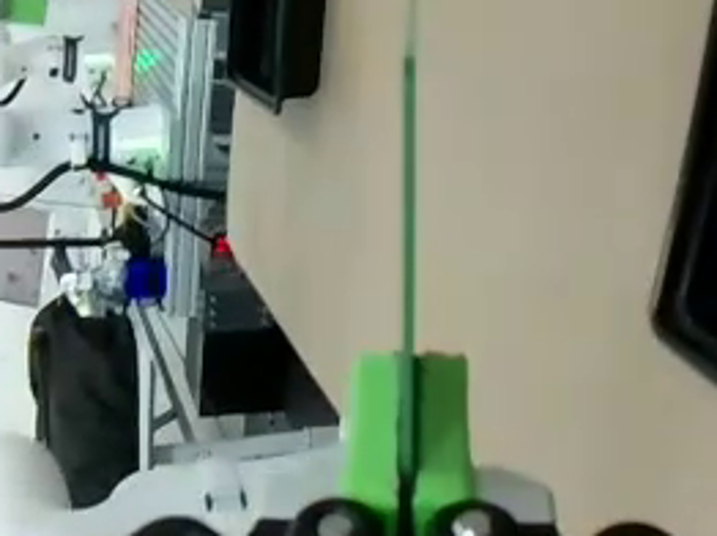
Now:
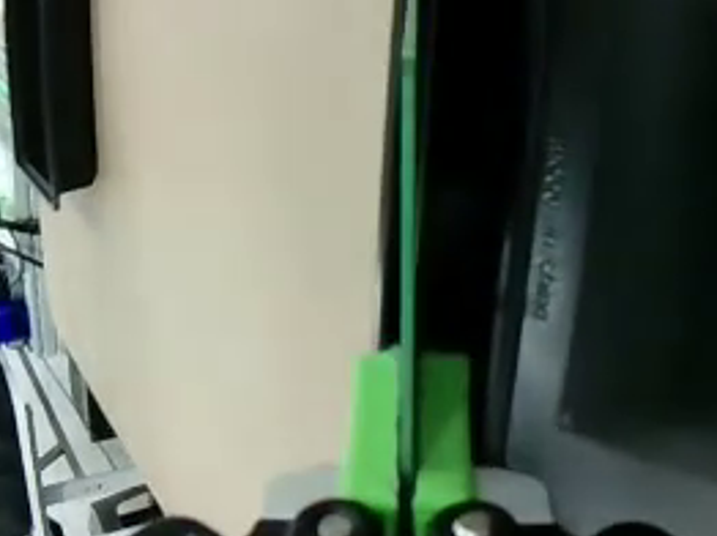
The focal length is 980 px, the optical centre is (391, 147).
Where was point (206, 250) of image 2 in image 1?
[448, 137]
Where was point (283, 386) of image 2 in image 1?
[522, 255]
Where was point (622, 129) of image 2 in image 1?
out of view
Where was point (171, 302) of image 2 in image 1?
[393, 197]
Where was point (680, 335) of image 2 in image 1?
out of view
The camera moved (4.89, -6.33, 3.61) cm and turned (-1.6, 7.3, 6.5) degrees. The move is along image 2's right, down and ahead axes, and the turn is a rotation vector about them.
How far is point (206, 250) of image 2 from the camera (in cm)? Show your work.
Match in image 1: (448, 137)
Lens distortion: small
Corrected for the turn = (448, 137) rotated by (1.6, -7.3, -6.5) degrees = (320, 110)
Parallax in y = 110 - 250 = -140 px
Pixels from centre = 110 - 147 = -37 px
Depth = (focal length · move down - pixels from centre · move ahead) / parallax = (980 · (-6.33) - (-37) · 3.61) / (-140) = (-6203.4 - (-133.57)) / (-140) = -6069.83 / (-140) = 43.4 cm
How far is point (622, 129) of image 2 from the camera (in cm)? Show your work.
Match in image 1: out of view, so can't triangulate
Estimated depth ≈ 19.9 cm
